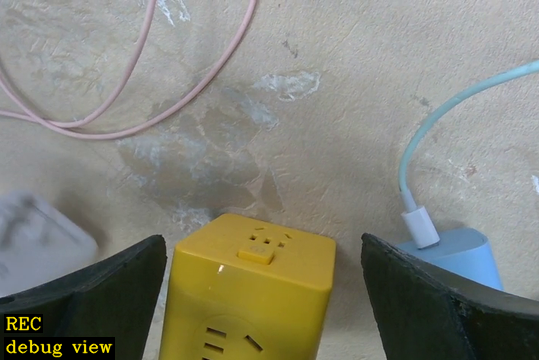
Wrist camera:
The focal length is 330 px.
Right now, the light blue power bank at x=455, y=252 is 0.08m from the gripper tips.
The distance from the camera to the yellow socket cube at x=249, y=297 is 0.11m.
